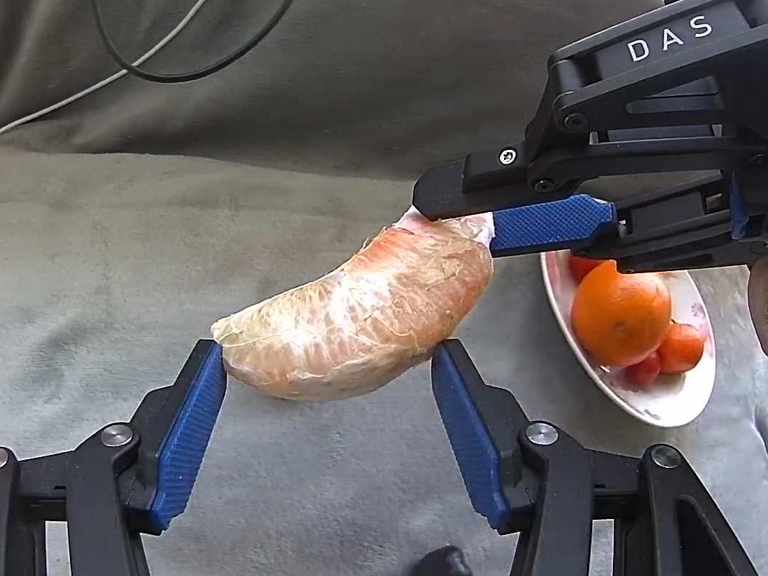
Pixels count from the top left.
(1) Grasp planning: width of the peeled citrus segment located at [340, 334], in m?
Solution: I'd put it at 0.035 metres.
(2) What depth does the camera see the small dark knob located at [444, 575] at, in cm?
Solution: Looks like 13.5 centimetres.
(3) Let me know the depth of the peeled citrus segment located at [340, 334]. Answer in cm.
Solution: 11.3 centimetres.
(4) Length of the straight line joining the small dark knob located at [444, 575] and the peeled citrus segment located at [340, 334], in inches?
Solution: Roughly 4.7 inches in a straight line.
